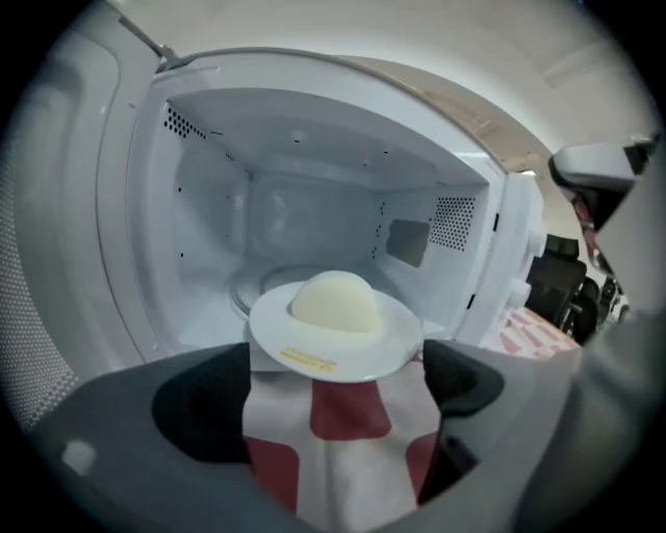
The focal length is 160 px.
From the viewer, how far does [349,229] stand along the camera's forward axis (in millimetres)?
381

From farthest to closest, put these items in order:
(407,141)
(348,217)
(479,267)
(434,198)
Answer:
(348,217)
(434,198)
(479,267)
(407,141)

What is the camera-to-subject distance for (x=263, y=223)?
13.01 inches

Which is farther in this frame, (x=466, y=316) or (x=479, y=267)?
(x=466, y=316)

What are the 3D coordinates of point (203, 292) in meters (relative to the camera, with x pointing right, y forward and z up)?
(-0.155, 0.152, -0.031)

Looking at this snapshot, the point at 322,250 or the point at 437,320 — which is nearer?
the point at 437,320

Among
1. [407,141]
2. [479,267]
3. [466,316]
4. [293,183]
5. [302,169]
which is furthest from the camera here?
[293,183]

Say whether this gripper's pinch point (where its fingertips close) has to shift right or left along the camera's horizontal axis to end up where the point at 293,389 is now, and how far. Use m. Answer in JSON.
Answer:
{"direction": "left", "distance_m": 0.048}

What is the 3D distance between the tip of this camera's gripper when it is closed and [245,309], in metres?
0.117

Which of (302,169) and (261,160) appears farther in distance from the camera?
(302,169)

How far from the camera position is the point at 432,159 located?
0.124 metres

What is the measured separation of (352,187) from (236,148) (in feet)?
0.842

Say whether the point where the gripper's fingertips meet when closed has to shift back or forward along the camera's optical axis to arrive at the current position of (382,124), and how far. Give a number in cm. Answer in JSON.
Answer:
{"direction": "back", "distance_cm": 2.2}

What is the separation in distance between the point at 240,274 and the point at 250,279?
0.026m

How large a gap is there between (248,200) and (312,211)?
145 mm

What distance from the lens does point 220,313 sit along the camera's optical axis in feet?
0.470

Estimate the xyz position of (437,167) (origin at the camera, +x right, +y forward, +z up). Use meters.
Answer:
(0.112, 0.137, 0.108)

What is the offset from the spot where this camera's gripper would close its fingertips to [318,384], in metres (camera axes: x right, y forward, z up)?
(-0.024, 0.027, -0.068)

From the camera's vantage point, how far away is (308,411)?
10.9cm

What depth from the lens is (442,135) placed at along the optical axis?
92 mm

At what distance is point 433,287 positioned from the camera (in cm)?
20.1

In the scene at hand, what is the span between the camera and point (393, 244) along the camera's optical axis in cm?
30.5

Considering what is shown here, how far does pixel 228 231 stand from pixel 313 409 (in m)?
0.290

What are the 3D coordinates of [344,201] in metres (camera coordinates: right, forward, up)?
(0.023, 0.358, 0.155)

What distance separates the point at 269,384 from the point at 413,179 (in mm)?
330

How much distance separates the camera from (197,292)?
0.455 ft

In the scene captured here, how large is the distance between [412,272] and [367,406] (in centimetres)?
20.3
